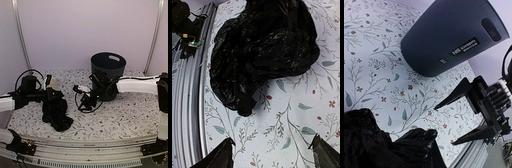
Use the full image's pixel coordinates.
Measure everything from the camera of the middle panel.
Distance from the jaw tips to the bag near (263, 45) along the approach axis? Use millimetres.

That'd be 97 millimetres.

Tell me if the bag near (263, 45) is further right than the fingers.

Nope.

